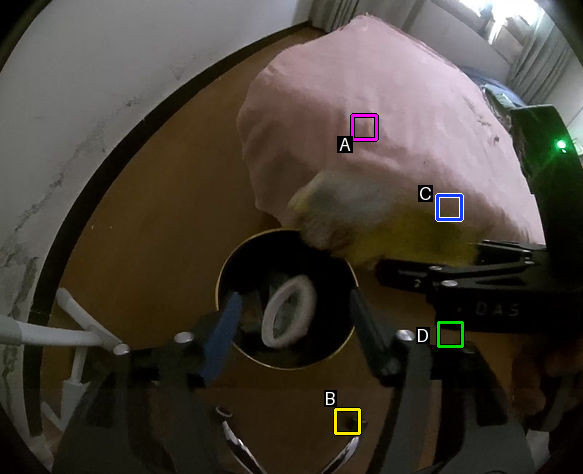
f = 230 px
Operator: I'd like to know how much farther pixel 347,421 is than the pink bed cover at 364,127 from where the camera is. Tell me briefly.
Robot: Approximately 167 mm.
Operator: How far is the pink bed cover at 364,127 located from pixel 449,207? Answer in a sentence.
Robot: My estimate is 197 mm.
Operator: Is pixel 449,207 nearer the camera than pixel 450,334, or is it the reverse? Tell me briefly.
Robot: Closer: pixel 449,207
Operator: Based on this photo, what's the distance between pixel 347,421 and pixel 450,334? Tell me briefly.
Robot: Roughly 456 mm.
